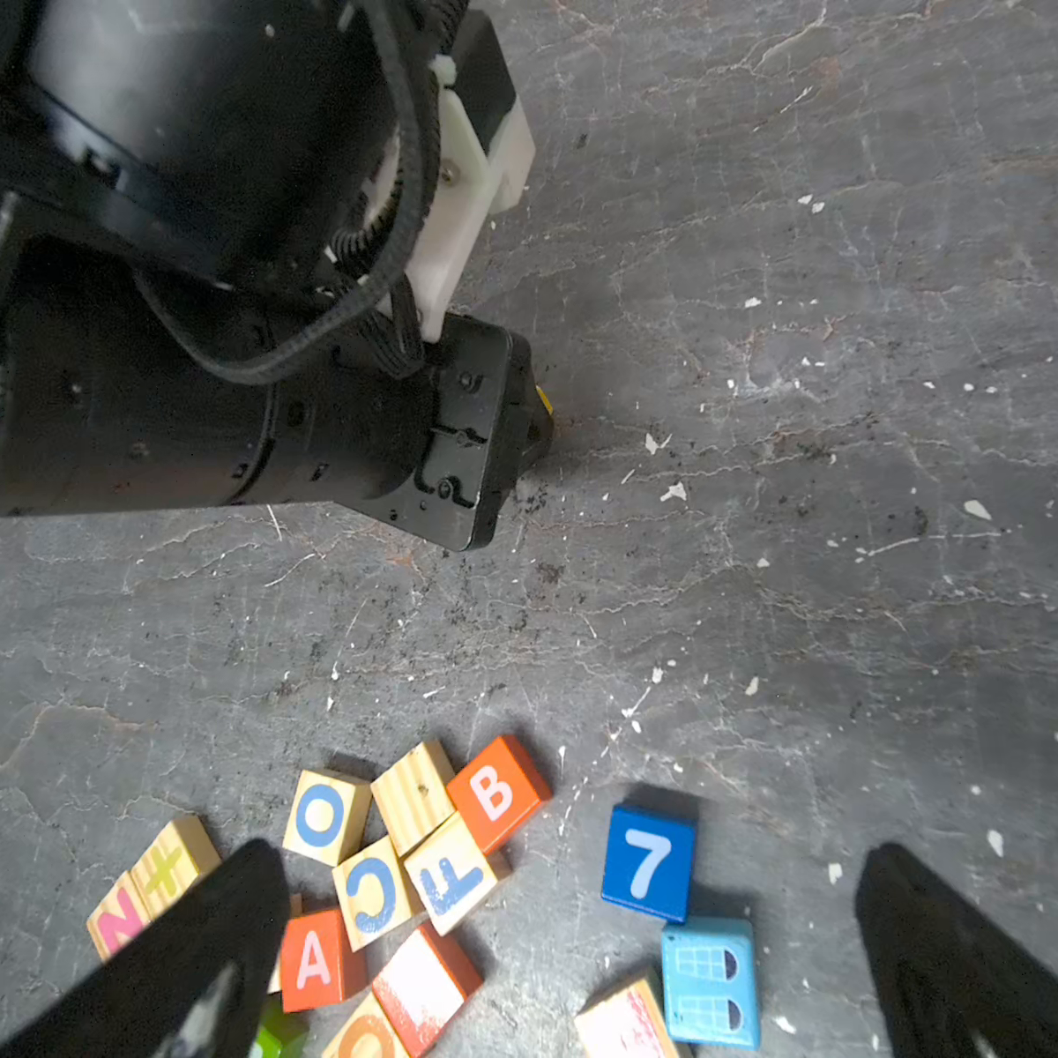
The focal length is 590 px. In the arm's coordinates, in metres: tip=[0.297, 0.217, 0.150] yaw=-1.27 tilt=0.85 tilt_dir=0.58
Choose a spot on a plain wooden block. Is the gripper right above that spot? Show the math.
Plain wooden block: at (409, 791)
Spot straight below the gripper: (696, 804)
Error right in the image ≈ -0.114 m
Error up in the image ≈ 0.003 m
Image right, in the arm's axes = (cos(yaw), sin(yaw)) = (cos(-1.27), sin(-1.27)) = (0.296, -0.955)
Image up, in the arm's axes = (-sin(yaw), cos(yaw)) = (0.955, 0.296)
Move = error right * image right + error up * image up = -0.114 * (0.296, -0.955) + 0.003 * (0.955, 0.296) = (-0.031, 0.110) m
New position = tip + move = (0.297, 0.217) + (-0.031, 0.110) = (0.266, 0.327) m
Length of the move = sqrt((-0.031)^2 + 0.110^2) = 0.114 m
Lined up (within 0.02 m)? 0.114 >= 0.02, so no
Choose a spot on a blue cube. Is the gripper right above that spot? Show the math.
Blue cube: at (709, 949)
Spot straight below the gripper: (696, 804)
Error right in the image ≈ 0.004 m
Error up in the image ≈ -0.039 m
Image right, in the arm's axes = (cos(yaw), sin(yaw)) = (cos(-1.27), sin(-1.27)) = (0.296, -0.955)
Image up, in the arm's axes = (-sin(yaw), cos(yaw)) = (0.955, 0.296)
Move = error right * image right + error up * image up = 0.004 * (0.296, -0.955) + (-0.039) * (0.955, 0.296) = (-0.036, -0.015) m
New position = tip + move = (0.297, 0.217) + (-0.036, -0.015) = (0.261, 0.202) m
Length of the move = sqrt((-0.036)^2 + (-0.015)^2) = 0.039 m
Lined up (within 0.02 m)? 0.039 >= 0.02, so no
